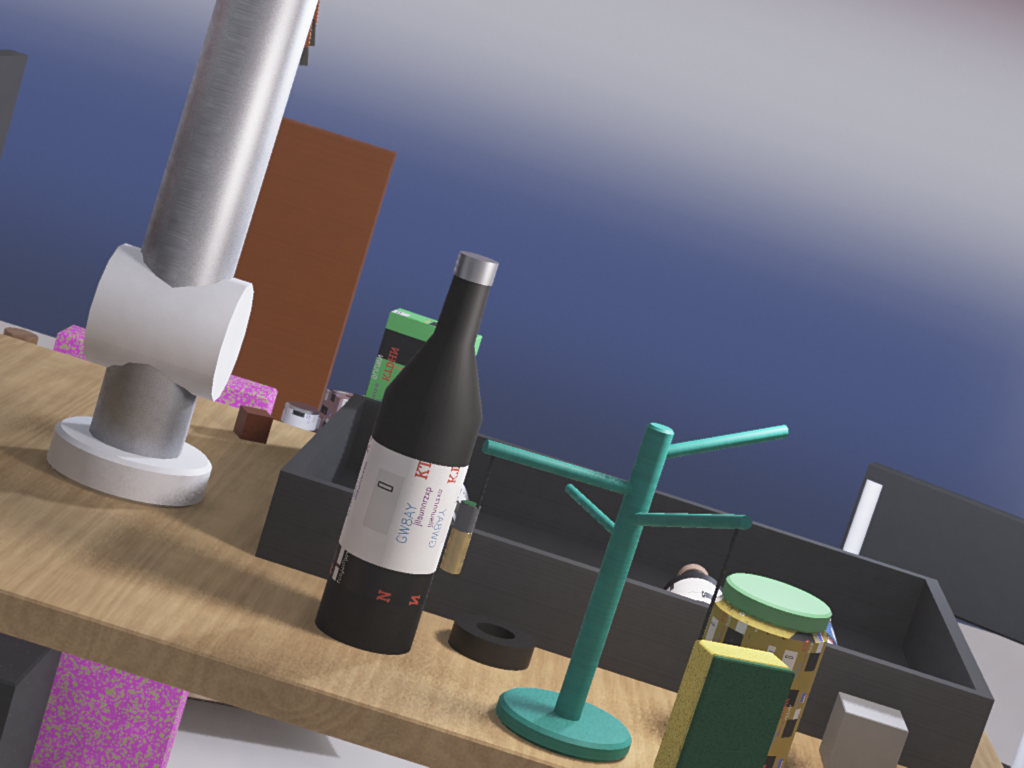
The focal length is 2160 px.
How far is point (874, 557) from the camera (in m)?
3.61
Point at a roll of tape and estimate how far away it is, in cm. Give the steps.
Pixel: (491, 642)
Endpoints: (452, 629), (531, 655)
Size in pixels = sqrt((531 - 452)^2 + (655 - 629)^2) = 83 px
True size: about 6.4 cm
Distance from the camera = focal length * true size / size in pixels = 2160 * 6.4 / 83 = 166.6 cm
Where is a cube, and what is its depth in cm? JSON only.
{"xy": [253, 424], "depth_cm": 213.3}
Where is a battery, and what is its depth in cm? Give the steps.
Pixel: (460, 537)
Endpoints: (449, 572), (471, 501)
Size in pixels = sqrt((471 - 449)^2 + (572 - 501)^2) = 74 px
True size: about 5.3 cm
Distance from the camera = focal length * true size / size in pixels = 2160 * 5.3 / 74 = 154.7 cm
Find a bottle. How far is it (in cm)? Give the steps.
Pixel: (410, 479)
Endpoints: (358, 648), (480, 255)
Size in pixels = sqrt((480 - 358)^2 + (648 - 255)^2) = 412 px
True size: about 30.5 cm
Distance from the camera = focal length * true size / size in pixels = 2160 * 30.5 / 412 = 159.9 cm
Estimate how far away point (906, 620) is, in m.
2.11
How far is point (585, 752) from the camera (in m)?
1.51
